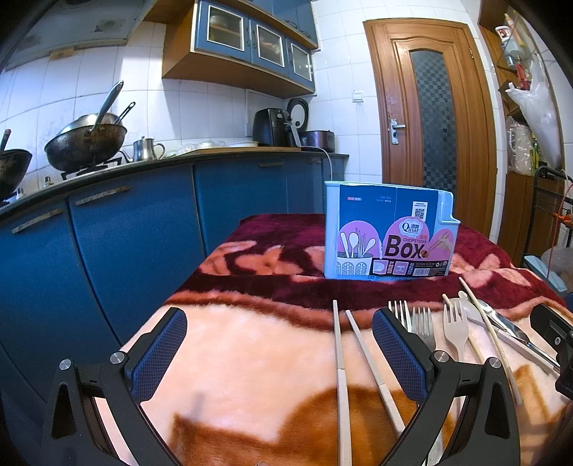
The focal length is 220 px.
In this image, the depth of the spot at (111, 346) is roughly 0.444 m.
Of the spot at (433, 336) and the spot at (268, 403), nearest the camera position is the spot at (268, 403).
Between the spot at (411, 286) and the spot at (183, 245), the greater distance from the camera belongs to the spot at (183, 245).
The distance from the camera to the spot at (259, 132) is 1.194 m.
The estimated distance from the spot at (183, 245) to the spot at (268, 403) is 0.588 m.
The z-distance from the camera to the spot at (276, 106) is 1.524 m.
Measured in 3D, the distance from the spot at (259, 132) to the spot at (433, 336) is 1.313 m.
